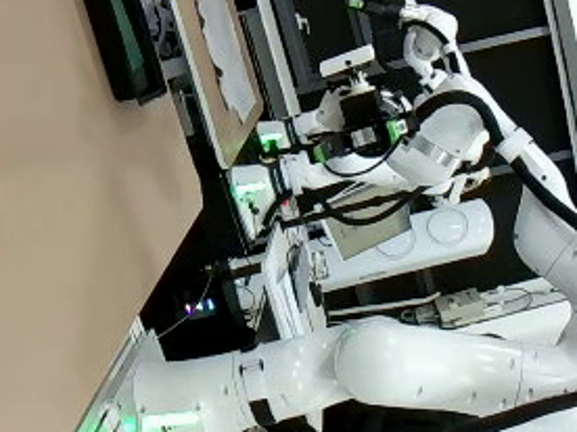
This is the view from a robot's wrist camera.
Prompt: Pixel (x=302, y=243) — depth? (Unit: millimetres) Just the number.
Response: 2865

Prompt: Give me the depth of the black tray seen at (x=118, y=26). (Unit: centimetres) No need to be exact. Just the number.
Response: 82

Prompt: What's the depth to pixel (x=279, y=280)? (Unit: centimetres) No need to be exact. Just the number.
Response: 226

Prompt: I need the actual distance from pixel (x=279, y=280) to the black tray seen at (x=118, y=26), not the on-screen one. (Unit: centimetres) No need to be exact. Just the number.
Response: 151

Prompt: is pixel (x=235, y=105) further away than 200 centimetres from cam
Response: yes

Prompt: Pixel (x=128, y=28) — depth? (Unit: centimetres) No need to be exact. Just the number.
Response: 88

